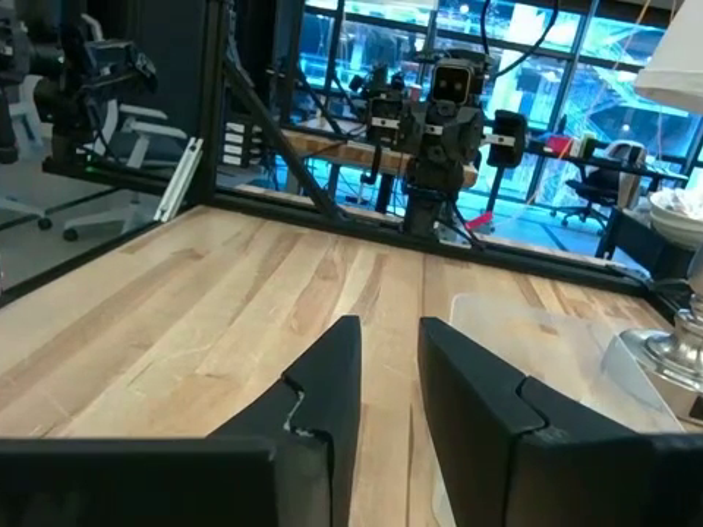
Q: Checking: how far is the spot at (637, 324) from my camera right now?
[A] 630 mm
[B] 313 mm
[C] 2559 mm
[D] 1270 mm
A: [A]
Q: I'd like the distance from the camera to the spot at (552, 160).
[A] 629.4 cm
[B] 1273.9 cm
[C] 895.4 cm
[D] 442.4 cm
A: [D]
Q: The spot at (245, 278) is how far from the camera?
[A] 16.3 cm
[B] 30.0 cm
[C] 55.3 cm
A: [C]
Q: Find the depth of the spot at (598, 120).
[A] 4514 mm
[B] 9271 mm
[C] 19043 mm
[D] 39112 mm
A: [A]
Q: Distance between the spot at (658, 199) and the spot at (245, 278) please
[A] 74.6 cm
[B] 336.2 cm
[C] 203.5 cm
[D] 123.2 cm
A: [D]
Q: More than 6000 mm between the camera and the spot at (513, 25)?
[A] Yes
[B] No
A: [B]
